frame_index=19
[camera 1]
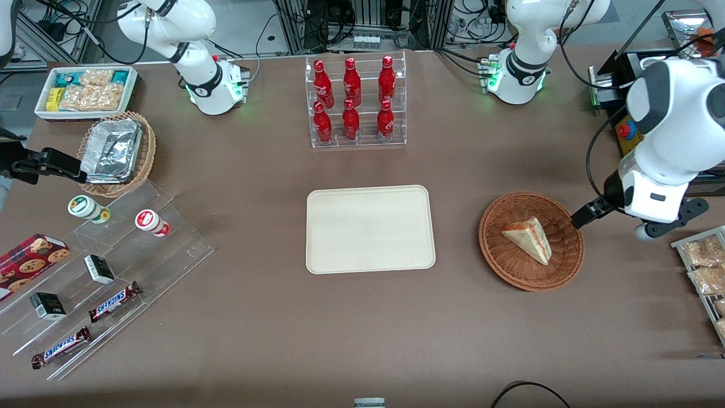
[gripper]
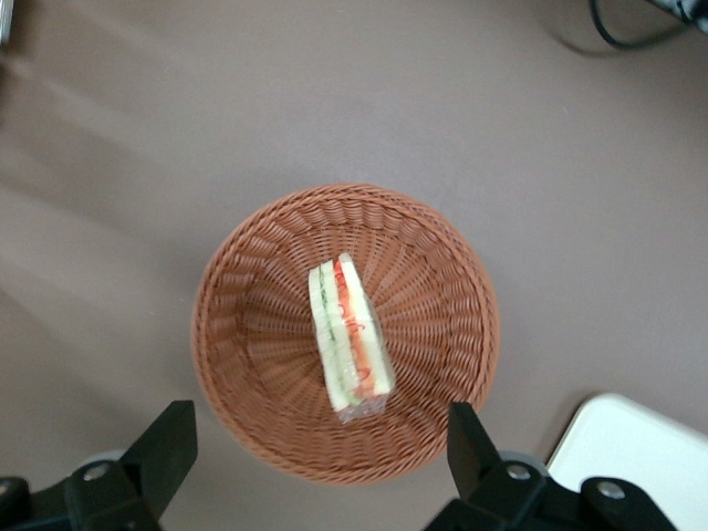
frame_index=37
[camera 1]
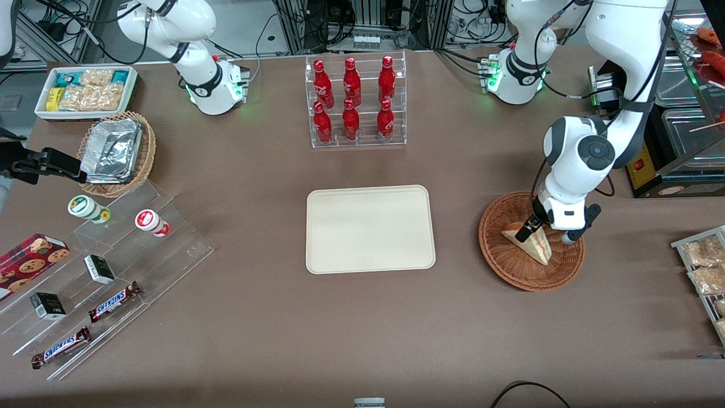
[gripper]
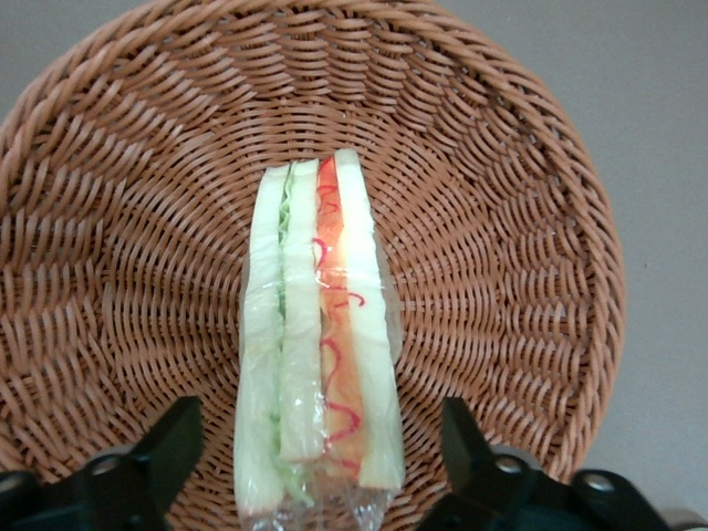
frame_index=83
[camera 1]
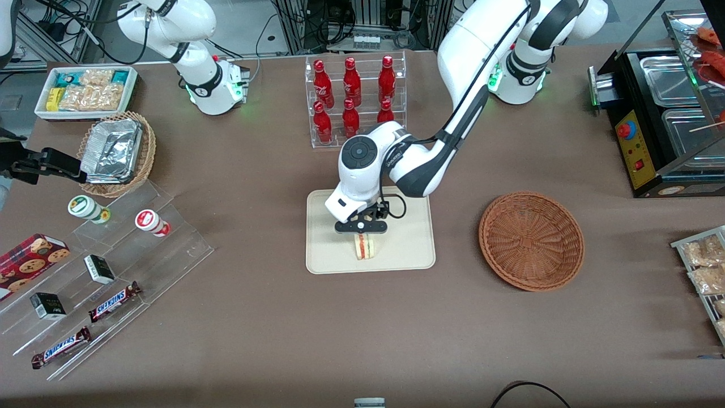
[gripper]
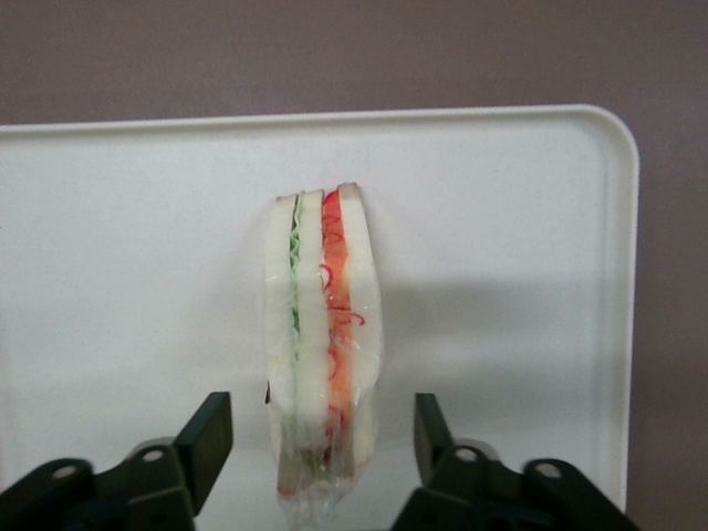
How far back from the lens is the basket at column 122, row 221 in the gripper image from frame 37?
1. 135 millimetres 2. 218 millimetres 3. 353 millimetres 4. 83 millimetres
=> 2
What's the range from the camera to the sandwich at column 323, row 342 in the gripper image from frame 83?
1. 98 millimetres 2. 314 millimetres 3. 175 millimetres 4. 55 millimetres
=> 3
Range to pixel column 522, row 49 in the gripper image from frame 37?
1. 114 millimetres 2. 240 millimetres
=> 2
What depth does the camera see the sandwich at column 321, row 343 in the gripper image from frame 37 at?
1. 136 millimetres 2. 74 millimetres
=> 1
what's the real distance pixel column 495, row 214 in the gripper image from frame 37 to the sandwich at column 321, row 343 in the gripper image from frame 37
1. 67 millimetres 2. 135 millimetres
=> 2
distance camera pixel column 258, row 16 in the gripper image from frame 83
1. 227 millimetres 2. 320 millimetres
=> 1
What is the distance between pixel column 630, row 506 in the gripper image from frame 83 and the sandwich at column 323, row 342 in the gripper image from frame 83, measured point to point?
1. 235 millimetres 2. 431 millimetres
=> 1
